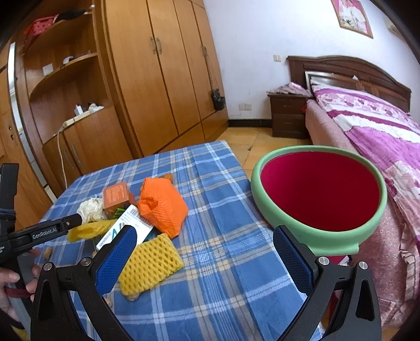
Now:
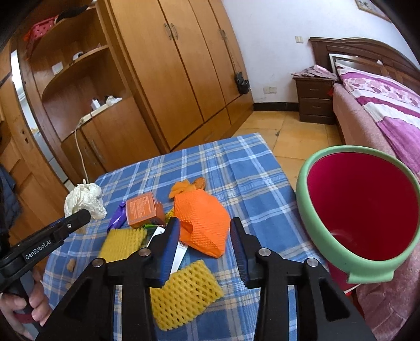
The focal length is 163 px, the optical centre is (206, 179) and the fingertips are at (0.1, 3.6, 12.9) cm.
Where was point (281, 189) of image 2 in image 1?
[239, 182]
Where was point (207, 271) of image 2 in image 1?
[169, 242]
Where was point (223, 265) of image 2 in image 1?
[185, 241]
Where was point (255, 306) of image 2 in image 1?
[214, 276]
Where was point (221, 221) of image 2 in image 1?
[184, 204]
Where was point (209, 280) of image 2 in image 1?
[170, 250]
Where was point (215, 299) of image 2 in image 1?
[175, 268]
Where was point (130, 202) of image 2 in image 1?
[107, 189]
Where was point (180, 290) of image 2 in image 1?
[145, 257]
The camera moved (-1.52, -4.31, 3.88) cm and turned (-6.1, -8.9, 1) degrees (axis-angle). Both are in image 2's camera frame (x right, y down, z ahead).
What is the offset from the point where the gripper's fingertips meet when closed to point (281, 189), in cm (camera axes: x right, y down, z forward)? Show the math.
Match in image 1: (239, 182)
Lens distortion: small
Corrected for the turn = (239, 182) rotated by (6.1, 8.9, -1) degrees = (267, 163)
Shift in y = 163 - 189 = -26 px
Pixels from centre = 163 - 179 = -16 px
Depth = (focal length × move down - pixels from centre × move ahead) / shift = (163 × (-4.31) - (-16) × 3.88) / (-26) = (-702.53 - (-62.08)) / (-26) = -640.45 / (-26) = 24.6 cm
Right of the camera ≈ 12.3 cm
Down from the camera ≈ 1.6 cm
From the fingertips = (right, down, depth) - fingertips = (12.3, 1.6, 24.6) - (0.1, 3.6, 12.9) = (12.2, -2.0, 11.7) cm
Would the fingertips close on that exact spot? no
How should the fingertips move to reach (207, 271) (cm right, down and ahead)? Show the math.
Match in image 1: (169, 242)
Lens distortion: too large to triangulate
Estimated depth ≈ 15.7 cm
Right of the camera ≈ 0.1 cm
Down from the camera ≈ 10.0 cm
From the fingertips = (right, down, depth) - fingertips = (0.1, 10.0, 15.7) - (0.1, 3.6, 12.9) = (0.0, 6.4, 2.8) cm
Would the fingertips close on that exact spot? no
